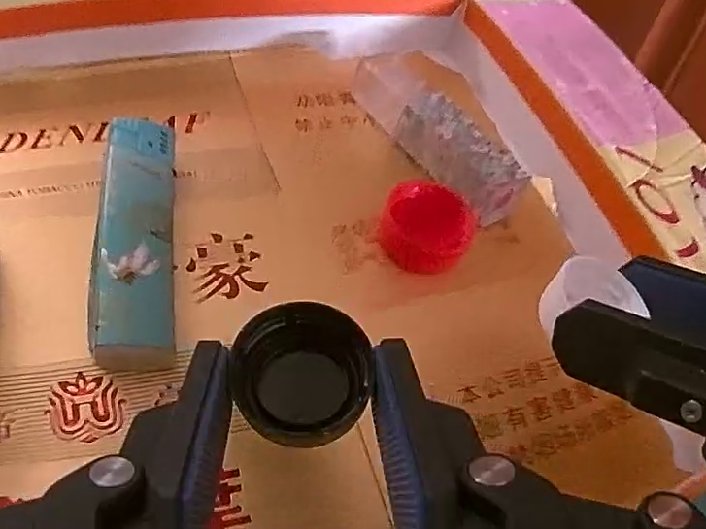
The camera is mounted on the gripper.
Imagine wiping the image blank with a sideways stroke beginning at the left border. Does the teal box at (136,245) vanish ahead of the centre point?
Yes
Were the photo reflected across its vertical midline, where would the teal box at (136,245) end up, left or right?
Right
